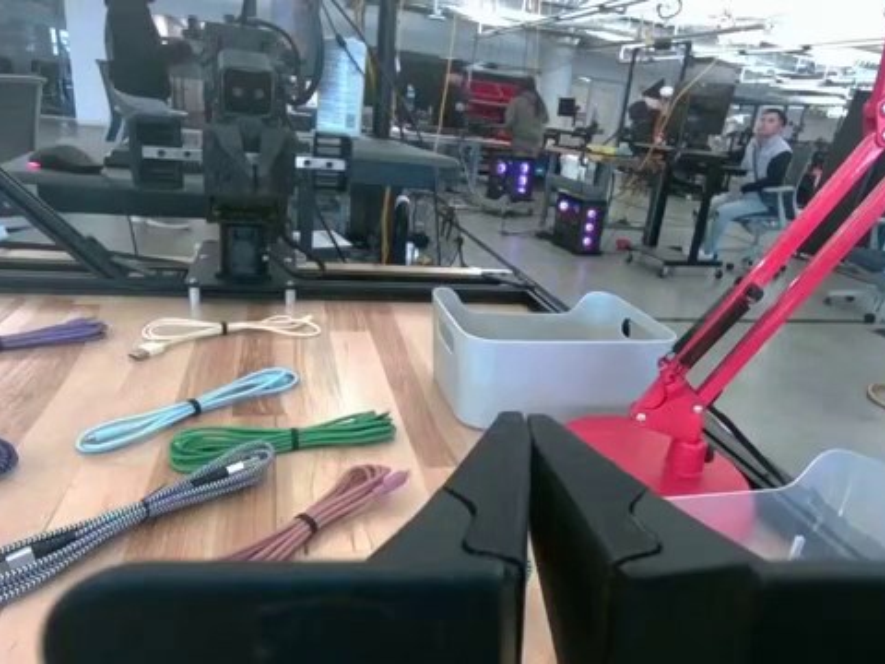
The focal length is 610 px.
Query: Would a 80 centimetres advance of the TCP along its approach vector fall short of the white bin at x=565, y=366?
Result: no
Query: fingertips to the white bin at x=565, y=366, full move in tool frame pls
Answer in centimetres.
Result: 6.4 right, 13.3 down, 34.0 forward
